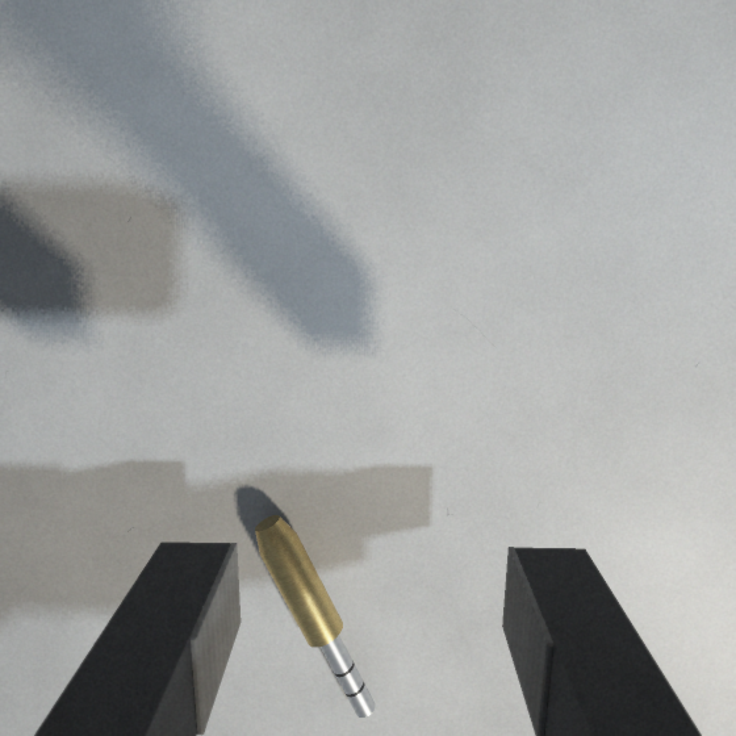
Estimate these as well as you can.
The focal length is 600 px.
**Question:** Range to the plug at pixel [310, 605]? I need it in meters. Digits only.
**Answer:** 0.165

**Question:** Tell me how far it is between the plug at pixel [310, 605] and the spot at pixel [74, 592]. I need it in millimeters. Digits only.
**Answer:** 74

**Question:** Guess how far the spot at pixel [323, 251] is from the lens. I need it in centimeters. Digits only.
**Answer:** 15.1

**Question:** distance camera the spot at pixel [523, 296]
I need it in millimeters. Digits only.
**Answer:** 153

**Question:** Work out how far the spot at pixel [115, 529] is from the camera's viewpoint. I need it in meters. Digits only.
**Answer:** 0.173

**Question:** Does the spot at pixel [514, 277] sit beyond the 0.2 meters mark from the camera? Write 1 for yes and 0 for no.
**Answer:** 0

